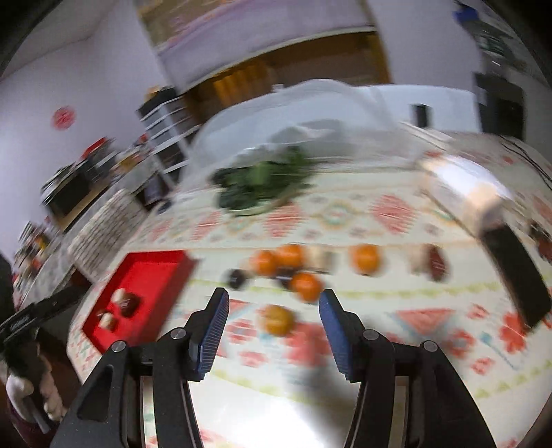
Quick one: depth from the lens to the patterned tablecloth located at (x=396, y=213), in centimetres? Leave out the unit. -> 28.2
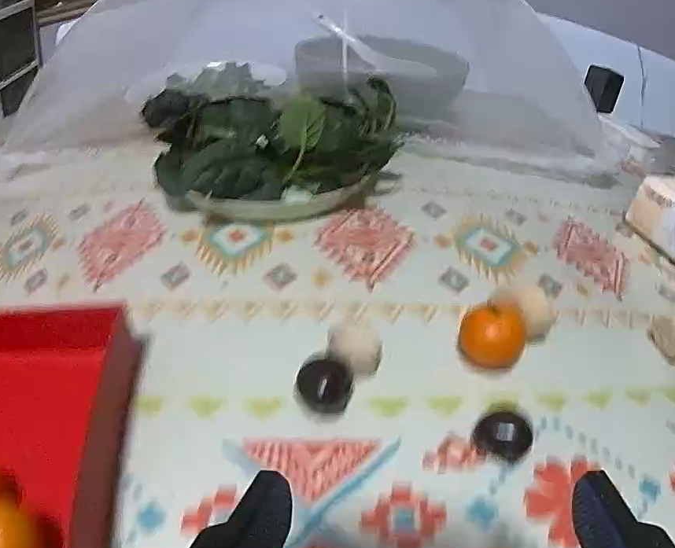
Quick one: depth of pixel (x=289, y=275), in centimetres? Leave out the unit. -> 31.3
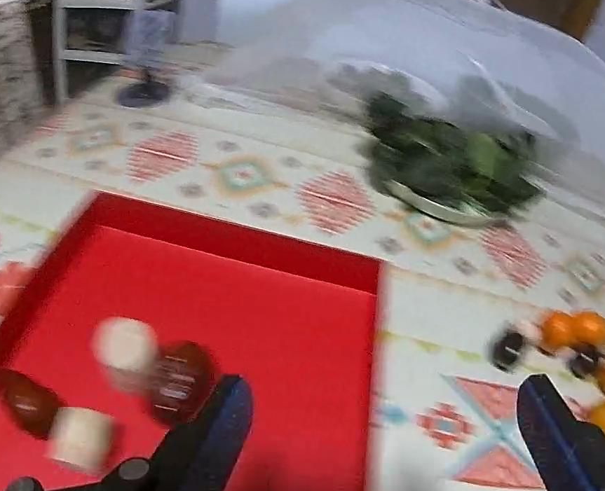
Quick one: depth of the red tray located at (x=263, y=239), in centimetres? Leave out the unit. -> 30.7
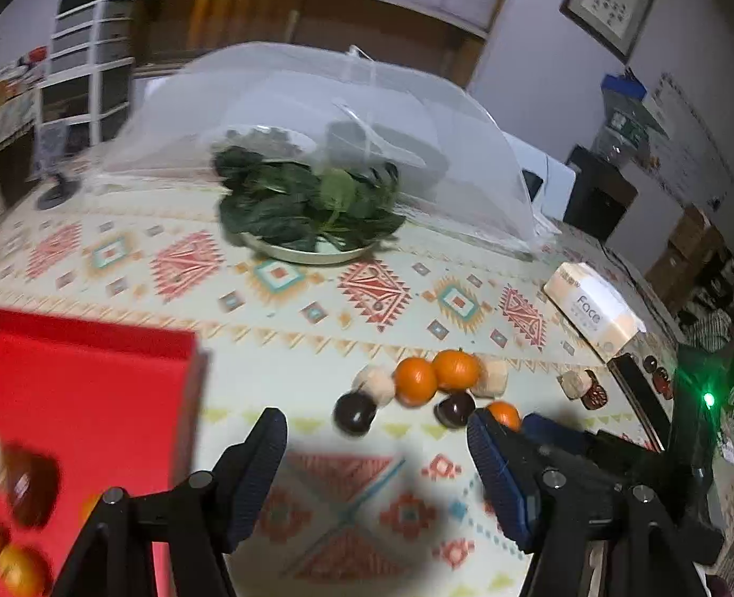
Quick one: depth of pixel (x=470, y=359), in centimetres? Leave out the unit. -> 23.3
